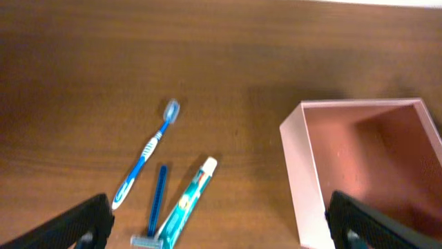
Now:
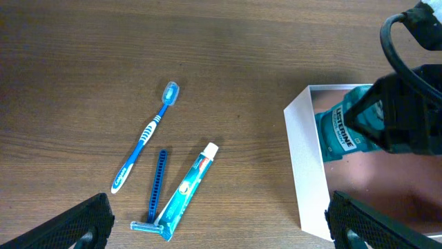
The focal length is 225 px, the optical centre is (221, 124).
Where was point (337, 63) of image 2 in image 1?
[329, 82]
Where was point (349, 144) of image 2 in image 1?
moved
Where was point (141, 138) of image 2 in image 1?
[142, 155]
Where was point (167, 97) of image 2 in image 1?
[168, 115]
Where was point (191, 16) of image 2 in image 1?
[192, 41]
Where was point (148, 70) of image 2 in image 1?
[151, 90]
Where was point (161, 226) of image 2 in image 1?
[161, 242]
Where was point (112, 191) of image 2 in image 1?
[114, 206]
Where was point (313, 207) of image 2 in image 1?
[311, 220]
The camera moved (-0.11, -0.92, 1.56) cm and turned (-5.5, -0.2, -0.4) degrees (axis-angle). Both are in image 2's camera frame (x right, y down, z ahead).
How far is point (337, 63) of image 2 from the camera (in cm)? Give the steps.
Same point in image 1: (329, 82)
Lens distortion: small
Without the rotation = (329, 82) rotated by (5.5, 0.2, 0.4) degrees = (333, 60)
Shift in x = 333 - 337 = -4 px, too small to triangulate
Estimated depth: about 42.2 cm
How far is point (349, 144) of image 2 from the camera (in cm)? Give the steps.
Same point in image 1: it moved, so can't triangulate
Estimated depth: about 27.0 cm
